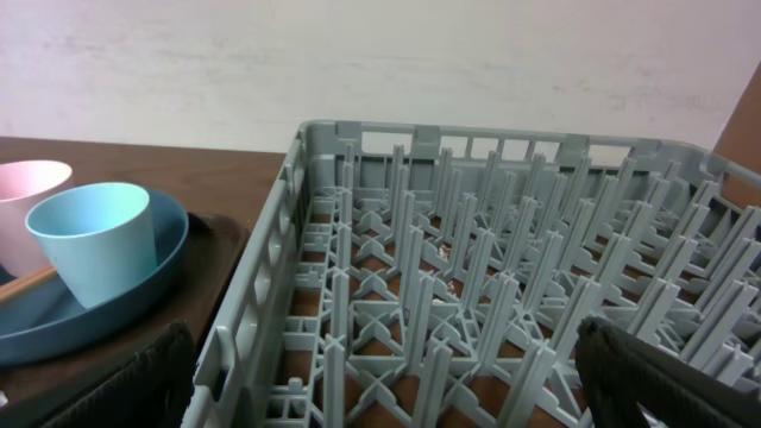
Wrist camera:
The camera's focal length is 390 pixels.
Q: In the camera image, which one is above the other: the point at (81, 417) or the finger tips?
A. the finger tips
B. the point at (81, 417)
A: A
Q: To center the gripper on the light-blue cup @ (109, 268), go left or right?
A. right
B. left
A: B
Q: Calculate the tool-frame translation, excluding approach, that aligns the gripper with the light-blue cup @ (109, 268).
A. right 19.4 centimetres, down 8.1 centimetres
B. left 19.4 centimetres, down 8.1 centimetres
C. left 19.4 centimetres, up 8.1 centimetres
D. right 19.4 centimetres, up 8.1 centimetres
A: B
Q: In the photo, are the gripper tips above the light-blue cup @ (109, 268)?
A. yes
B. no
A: B
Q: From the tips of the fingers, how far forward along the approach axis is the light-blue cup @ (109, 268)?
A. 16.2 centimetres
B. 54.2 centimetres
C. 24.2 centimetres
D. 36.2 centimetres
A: A
